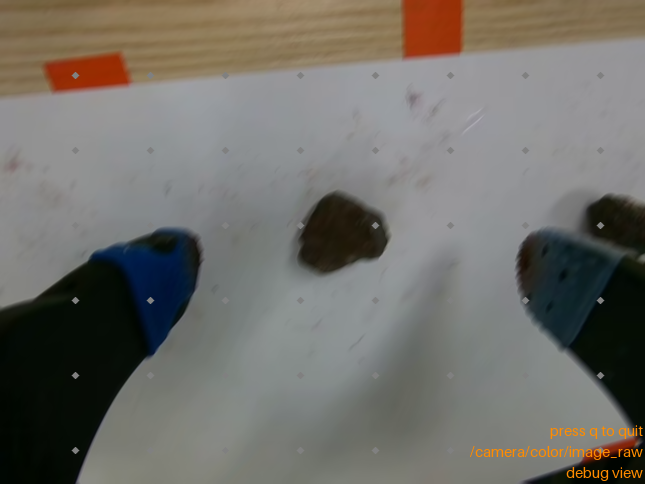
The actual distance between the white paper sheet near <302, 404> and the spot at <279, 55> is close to 0.127 m.
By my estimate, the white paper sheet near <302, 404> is 0.159 m from the camera.
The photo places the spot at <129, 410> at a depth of 0.143 m.
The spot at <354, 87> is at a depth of 0.125 m.
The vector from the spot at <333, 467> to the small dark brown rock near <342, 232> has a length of 0.114 m.
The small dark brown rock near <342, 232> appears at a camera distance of 0.122 m.
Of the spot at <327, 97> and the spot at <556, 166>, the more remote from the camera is the spot at <556, 166>.
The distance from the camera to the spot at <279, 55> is 0.117 m.
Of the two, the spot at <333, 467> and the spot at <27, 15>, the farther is the spot at <333, 467>.
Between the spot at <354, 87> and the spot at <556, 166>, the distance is 0.086 m.
